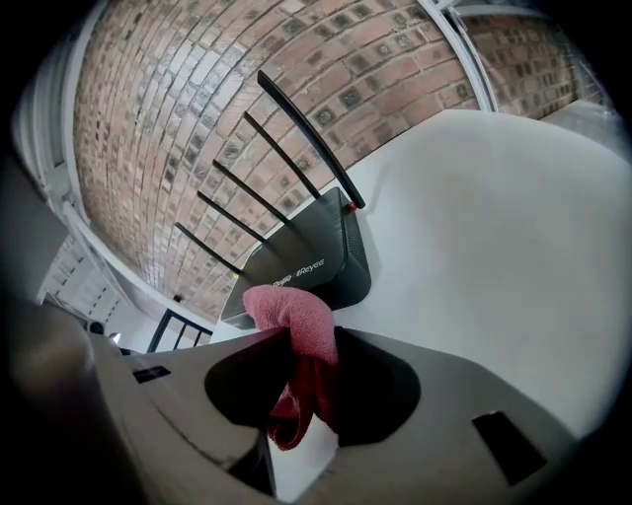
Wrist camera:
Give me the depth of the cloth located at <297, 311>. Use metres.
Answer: About 0.096 metres.
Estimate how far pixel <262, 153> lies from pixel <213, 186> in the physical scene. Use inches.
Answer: 9.0 inches
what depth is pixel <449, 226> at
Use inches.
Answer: Roughly 4.1 inches from the viewpoint.
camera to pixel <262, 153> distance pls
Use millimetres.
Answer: It's about 372 millimetres away.
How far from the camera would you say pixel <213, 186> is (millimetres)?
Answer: Its depth is about 446 millimetres.
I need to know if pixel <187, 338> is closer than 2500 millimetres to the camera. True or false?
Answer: true
